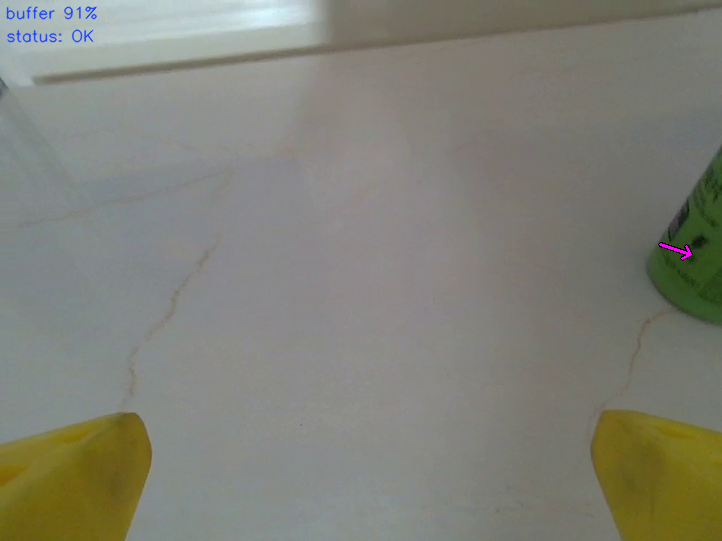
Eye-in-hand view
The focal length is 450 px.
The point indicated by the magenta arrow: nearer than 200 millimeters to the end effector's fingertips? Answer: Yes.
